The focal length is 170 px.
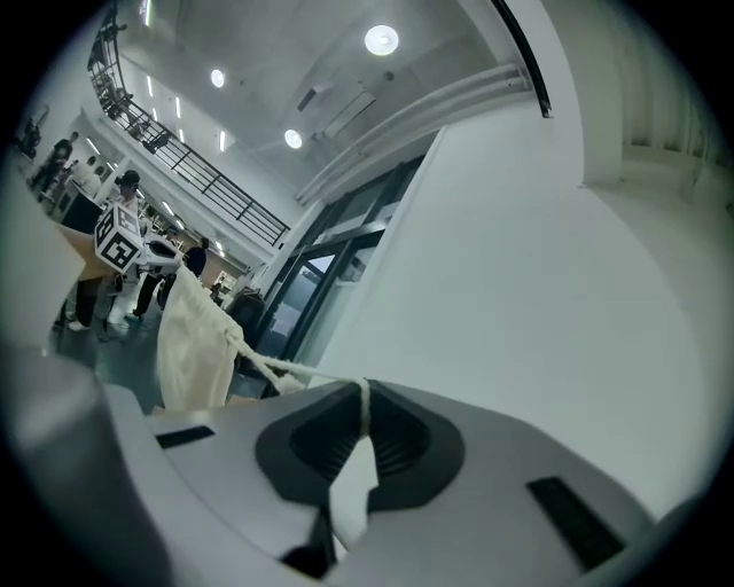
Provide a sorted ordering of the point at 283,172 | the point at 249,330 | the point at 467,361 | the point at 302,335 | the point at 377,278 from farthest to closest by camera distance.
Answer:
the point at 283,172 > the point at 249,330 > the point at 302,335 > the point at 377,278 > the point at 467,361

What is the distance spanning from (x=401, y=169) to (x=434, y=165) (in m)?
1.717

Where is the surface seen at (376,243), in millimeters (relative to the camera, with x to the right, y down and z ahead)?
(64, -604, 1947)

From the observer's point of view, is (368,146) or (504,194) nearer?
(504,194)

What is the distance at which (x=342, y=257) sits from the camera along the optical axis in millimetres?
2019

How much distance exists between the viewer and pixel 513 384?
0.381 meters

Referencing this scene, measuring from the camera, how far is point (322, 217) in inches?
169.83

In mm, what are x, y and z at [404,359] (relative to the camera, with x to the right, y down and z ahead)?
(129, 248, 648)

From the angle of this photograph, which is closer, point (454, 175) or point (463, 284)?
point (463, 284)

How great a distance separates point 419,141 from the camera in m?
2.298

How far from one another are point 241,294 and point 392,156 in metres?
3.792

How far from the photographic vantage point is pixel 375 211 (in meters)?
2.348

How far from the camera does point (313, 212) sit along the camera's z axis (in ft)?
14.384

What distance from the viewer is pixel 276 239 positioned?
478.7 centimetres

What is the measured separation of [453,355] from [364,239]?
1757 mm

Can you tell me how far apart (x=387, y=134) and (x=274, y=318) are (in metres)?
4.038

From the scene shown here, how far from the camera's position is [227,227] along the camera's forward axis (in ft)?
12.180

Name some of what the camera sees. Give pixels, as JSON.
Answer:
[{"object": "cord", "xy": [287, 370]}, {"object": "bag", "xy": [192, 343]}]
